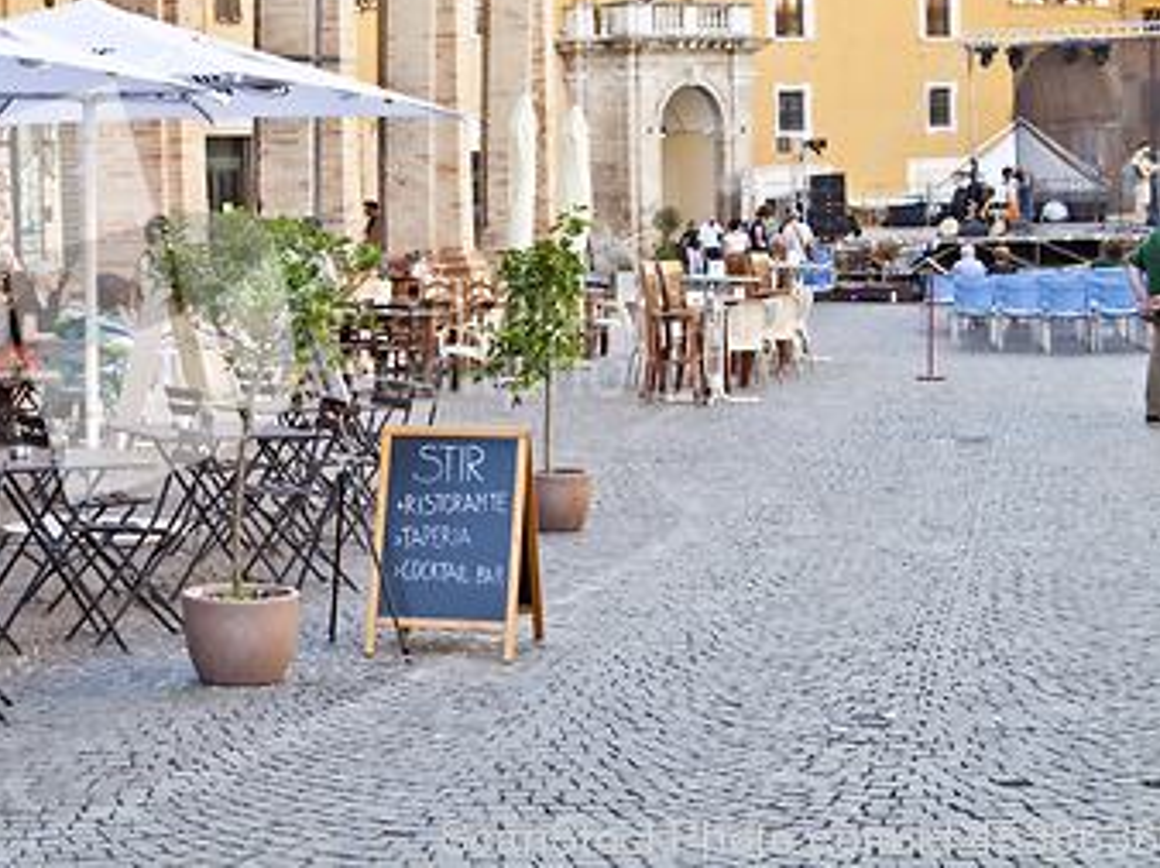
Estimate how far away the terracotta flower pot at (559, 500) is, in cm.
939.1
